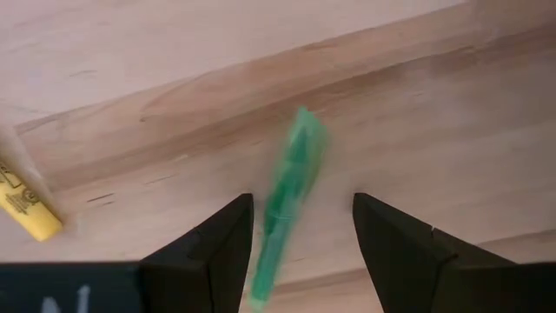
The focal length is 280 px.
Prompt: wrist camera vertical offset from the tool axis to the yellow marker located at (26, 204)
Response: up by 0.3 centimetres

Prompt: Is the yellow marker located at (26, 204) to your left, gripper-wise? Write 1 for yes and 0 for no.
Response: 1

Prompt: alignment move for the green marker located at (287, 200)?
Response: left by 0.7 centimetres / up by 0.2 centimetres

